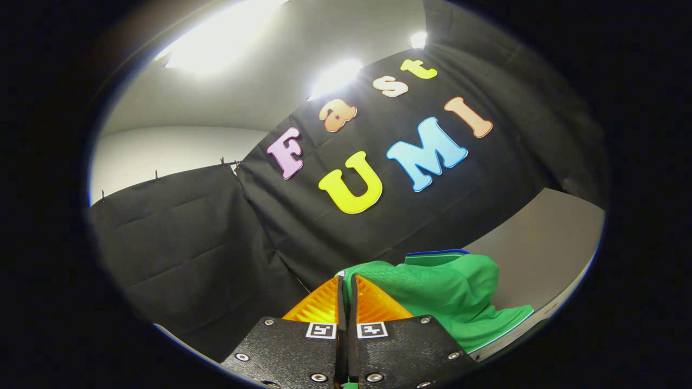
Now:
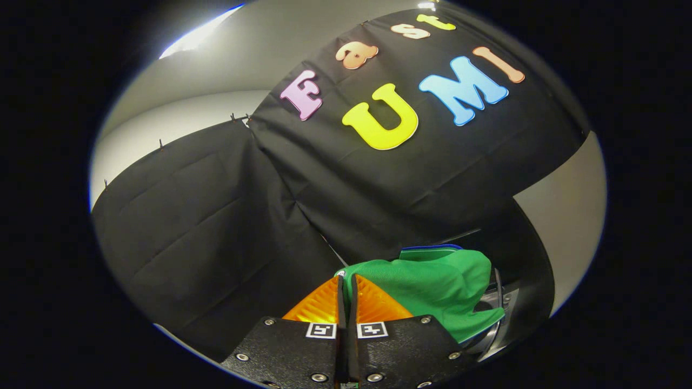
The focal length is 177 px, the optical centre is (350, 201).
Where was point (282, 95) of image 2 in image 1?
[269, 150]
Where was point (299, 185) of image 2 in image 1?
[279, 237]
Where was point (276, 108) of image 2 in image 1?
[262, 162]
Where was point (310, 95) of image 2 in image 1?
[293, 155]
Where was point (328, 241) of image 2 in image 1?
[301, 286]
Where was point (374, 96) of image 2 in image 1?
[347, 164]
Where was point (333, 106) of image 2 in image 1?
[311, 170]
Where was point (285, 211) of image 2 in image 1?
[267, 257]
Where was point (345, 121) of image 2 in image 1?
[321, 186]
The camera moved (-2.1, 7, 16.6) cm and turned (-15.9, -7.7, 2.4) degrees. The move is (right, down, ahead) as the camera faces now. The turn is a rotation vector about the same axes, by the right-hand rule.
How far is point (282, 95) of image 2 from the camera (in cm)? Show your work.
Match in image 1: (269, 150)
Lens distortion: too large to triangulate
Depth ~ 82.6 cm
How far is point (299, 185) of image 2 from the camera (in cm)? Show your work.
Match in image 1: (279, 237)
Lens distortion: too large to triangulate
Depth ~ 88.2 cm
